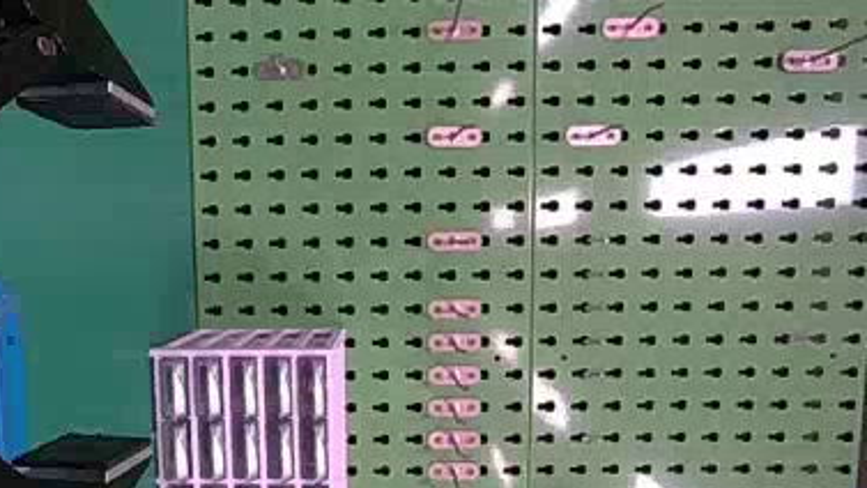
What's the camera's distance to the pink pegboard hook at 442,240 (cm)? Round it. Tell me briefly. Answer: 73 centimetres or so.
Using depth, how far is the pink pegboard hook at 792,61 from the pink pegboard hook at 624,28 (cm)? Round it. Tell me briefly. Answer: Close to 24 centimetres.
